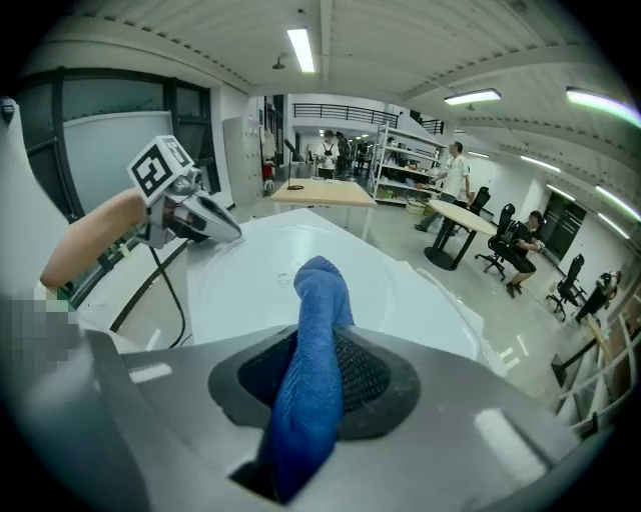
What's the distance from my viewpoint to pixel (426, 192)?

11.7 feet.

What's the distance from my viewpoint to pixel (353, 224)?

8.6 feet.

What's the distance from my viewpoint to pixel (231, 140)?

7.2 feet.

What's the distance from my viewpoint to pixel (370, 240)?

7.3 feet.

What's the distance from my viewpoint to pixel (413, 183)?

11.1 feet.

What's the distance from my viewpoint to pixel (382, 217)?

9.7 feet.

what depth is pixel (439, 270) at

5.6 feet.

